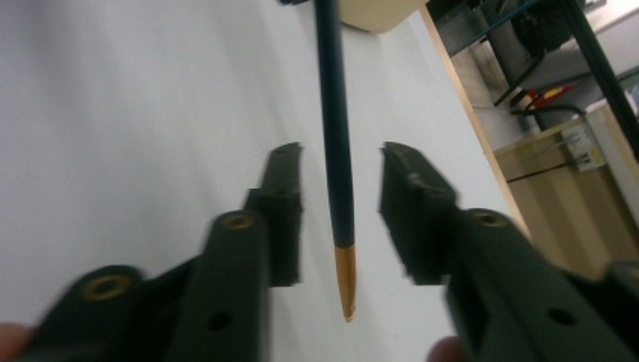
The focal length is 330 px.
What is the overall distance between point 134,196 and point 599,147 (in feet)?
5.065

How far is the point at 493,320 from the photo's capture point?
58mm

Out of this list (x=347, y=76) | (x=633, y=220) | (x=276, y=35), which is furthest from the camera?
(x=633, y=220)

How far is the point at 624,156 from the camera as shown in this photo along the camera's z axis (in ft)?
3.759

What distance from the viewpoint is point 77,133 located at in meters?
0.120

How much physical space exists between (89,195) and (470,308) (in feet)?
0.412

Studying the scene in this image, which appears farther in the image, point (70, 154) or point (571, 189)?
point (571, 189)

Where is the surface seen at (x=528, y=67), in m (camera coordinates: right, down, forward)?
(1.824, -0.999, 2.818)

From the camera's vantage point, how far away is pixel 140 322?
0.199 feet

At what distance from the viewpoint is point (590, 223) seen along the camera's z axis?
125.4 centimetres

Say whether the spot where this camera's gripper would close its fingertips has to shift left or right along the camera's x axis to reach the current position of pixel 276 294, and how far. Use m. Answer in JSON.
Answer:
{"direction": "left", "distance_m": 0.028}

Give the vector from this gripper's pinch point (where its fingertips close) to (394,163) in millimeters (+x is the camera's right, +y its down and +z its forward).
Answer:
(14, -14, -12)

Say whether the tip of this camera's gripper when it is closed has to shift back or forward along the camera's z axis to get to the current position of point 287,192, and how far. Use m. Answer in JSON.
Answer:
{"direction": "back", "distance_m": 0.028}

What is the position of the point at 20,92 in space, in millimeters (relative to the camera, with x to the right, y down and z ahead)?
(-104, -31, 114)

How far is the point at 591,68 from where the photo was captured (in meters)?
0.891

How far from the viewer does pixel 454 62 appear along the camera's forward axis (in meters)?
2.692

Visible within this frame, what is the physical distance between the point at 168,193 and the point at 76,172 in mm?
32

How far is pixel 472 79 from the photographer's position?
9.374 feet

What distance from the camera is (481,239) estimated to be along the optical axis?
0.069 m

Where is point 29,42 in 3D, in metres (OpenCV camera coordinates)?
(-0.107, -0.051, 0.120)

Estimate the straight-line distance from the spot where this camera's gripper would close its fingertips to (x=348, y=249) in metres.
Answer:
0.015

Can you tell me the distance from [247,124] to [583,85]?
387.7 centimetres

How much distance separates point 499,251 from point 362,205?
145 millimetres

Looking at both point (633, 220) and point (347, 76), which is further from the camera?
point (633, 220)

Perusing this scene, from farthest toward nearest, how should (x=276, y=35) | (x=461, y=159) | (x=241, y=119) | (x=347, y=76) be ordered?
1. (x=461, y=159)
2. (x=347, y=76)
3. (x=276, y=35)
4. (x=241, y=119)

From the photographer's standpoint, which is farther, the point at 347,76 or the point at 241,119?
the point at 347,76

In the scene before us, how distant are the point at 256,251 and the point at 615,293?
7.0 cm
